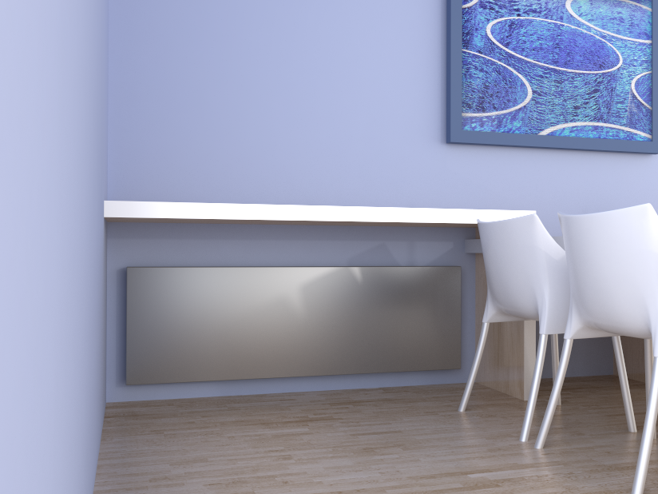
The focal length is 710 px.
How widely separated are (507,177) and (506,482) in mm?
1952

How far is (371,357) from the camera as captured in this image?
3.32 metres

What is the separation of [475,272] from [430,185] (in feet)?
1.63

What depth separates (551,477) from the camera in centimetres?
205

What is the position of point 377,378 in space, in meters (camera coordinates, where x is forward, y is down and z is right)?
(3.42, 0.63, 0.23)

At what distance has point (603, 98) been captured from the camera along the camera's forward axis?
3695 millimetres

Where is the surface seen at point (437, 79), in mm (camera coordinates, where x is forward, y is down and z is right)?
(3511, -832, 538)

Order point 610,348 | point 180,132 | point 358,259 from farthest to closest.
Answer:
point 610,348 > point 358,259 > point 180,132

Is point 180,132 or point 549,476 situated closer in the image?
point 549,476

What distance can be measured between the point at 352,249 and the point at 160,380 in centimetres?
106

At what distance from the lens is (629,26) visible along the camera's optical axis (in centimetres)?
374

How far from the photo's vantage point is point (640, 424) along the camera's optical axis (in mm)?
2684

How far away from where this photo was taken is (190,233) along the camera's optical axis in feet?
10.4

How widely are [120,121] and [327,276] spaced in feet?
3.74

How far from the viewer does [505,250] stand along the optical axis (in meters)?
2.63

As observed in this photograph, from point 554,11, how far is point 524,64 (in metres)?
0.34

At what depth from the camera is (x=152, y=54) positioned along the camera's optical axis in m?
3.14

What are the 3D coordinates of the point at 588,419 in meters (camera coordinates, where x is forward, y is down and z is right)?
(2.76, 0.68, 1.02)

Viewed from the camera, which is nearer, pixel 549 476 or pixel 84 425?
pixel 84 425

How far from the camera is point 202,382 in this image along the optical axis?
126 inches

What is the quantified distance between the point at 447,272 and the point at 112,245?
156 centimetres

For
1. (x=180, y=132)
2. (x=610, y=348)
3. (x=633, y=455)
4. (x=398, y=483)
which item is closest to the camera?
(x=398, y=483)

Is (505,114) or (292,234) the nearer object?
(292,234)
